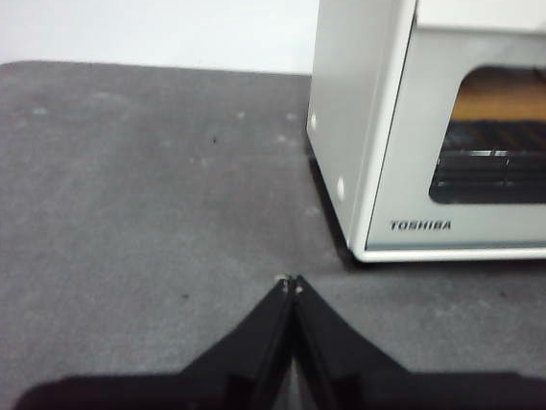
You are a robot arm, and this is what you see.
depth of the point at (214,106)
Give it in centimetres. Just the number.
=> 57.9
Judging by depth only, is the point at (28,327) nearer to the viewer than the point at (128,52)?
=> Yes.
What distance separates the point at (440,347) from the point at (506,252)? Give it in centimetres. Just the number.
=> 8.5
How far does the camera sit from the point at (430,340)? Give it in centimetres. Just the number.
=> 26.6
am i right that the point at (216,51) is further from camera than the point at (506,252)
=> Yes.
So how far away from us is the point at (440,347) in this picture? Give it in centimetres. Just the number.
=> 26.2
